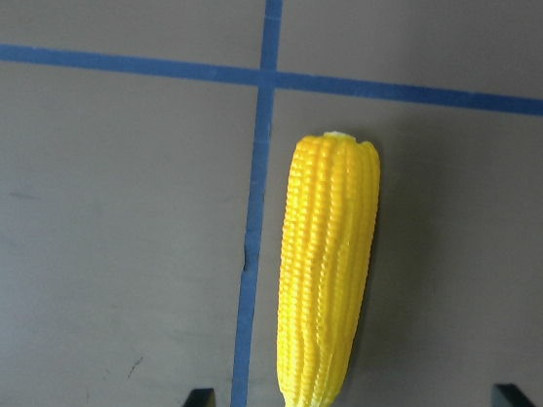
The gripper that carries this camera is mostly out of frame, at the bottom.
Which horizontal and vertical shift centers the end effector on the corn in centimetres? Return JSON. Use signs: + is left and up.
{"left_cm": 0.6, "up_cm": 2.3}
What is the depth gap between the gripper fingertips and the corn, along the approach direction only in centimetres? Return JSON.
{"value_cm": 8.7}
